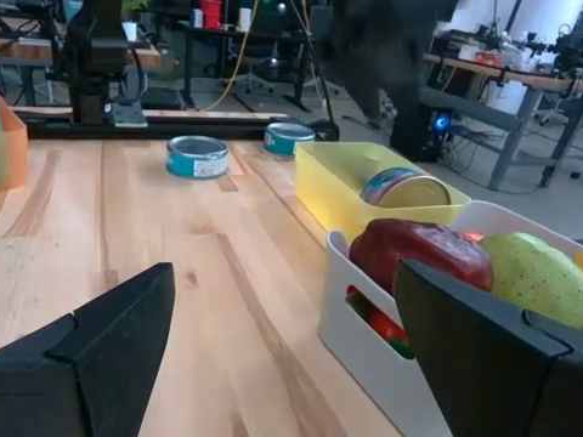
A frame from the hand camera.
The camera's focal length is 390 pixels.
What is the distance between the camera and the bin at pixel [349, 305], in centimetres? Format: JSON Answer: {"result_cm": 26}
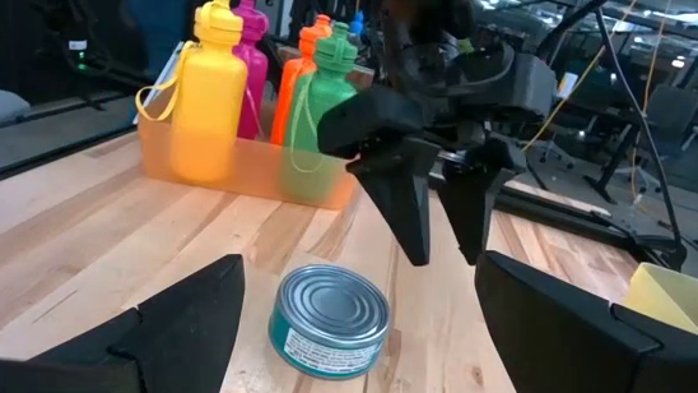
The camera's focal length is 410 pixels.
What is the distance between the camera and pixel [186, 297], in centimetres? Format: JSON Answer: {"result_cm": 8}
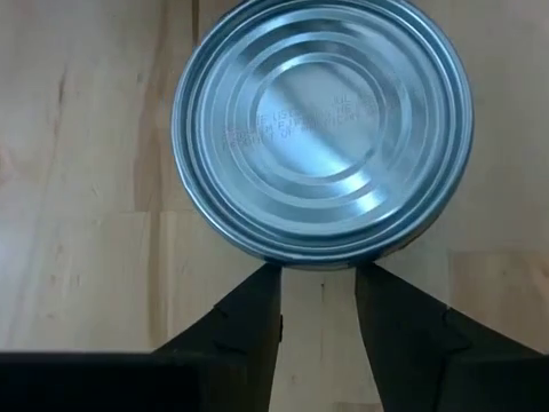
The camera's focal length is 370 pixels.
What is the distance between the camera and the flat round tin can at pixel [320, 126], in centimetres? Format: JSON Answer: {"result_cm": 10}
